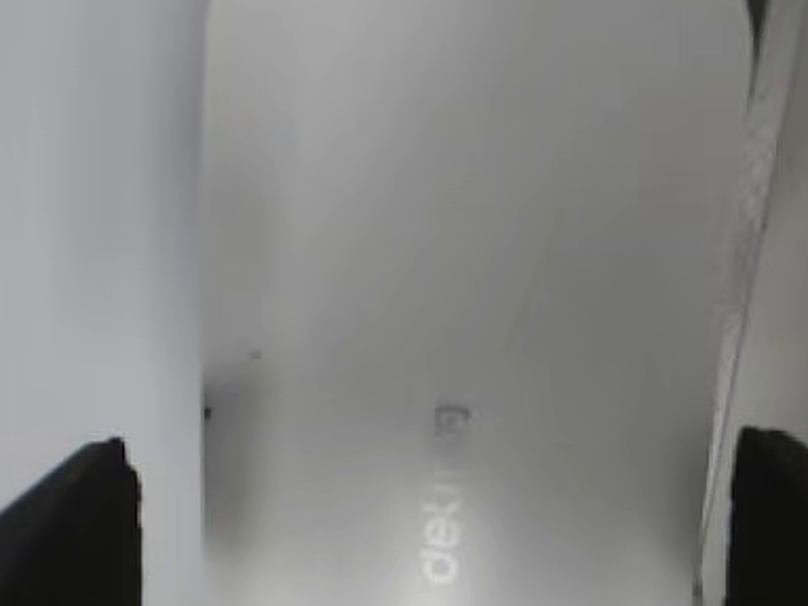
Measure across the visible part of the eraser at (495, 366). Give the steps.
Actual size ≈ 6.0 cm
Edge pixels: (203, 366), (716, 366)
Size in pixels = 716 - 203 = 513 px
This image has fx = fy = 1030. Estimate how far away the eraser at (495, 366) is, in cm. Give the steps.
Depth = focal length × actual size / size in pixels = 1030 × 6.0 / 513 = 12.0 cm
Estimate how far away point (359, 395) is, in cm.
12.2
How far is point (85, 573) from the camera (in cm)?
10.2
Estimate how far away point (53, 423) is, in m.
0.17
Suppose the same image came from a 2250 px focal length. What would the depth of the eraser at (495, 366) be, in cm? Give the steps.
Depth = focal length × actual size / size in pixels = 2250 × 6.0 / 513 = 26.3 cm
